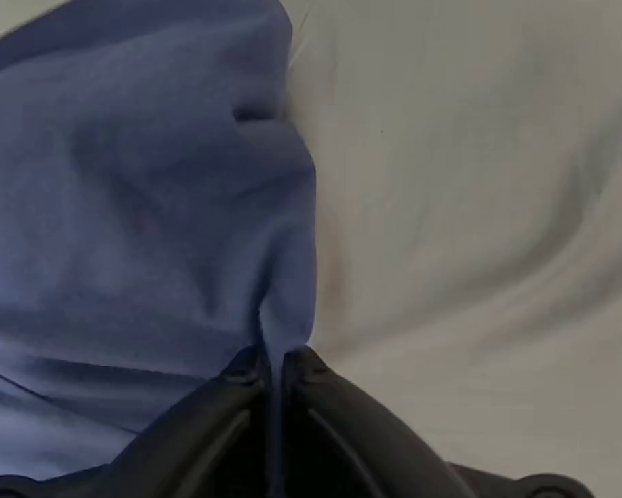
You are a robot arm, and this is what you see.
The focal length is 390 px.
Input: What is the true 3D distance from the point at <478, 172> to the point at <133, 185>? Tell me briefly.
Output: It comes to 11.9 cm.
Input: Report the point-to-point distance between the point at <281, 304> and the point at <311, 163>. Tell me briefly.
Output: That's roughly 4.4 cm.
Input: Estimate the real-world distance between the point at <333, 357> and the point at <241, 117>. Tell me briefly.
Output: Approximately 8.2 cm.
